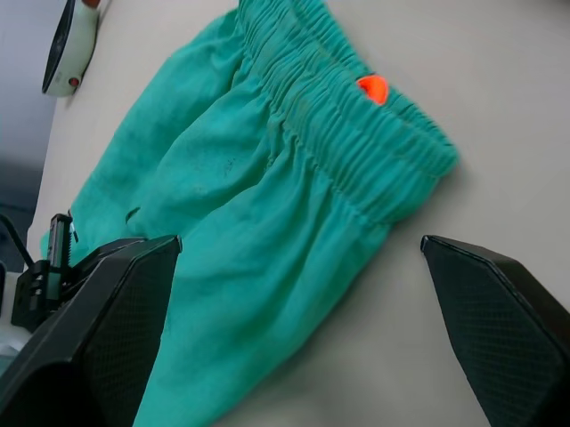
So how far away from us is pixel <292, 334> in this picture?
11.5 centimeters
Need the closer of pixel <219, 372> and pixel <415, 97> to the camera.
pixel <415, 97>
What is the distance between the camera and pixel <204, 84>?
18.4 centimeters
